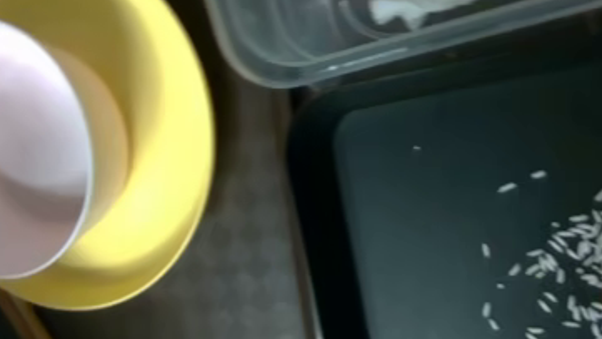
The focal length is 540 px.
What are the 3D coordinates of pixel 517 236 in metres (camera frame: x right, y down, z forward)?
(0.096, 0.030, 0.235)

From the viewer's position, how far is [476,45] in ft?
0.72

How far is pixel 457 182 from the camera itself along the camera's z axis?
240 mm

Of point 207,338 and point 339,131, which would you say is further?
point 207,338

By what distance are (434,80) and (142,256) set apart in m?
0.17

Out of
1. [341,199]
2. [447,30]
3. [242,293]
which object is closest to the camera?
[447,30]

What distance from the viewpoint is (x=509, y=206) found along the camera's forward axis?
23.4 cm

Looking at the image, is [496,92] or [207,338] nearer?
[496,92]

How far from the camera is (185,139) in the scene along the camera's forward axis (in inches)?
10.68

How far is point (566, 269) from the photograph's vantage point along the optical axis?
23.0 cm

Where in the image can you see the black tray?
[426,236]

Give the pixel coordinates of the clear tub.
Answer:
[275, 2]

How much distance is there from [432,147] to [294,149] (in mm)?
64

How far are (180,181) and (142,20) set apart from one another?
0.262 feet

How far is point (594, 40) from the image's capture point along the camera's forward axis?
21.2 cm

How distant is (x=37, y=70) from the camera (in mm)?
277

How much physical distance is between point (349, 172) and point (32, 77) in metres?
0.17

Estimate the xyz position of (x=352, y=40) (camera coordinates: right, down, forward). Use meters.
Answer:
(0.023, -0.056, 0.241)

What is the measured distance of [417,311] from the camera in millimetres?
253
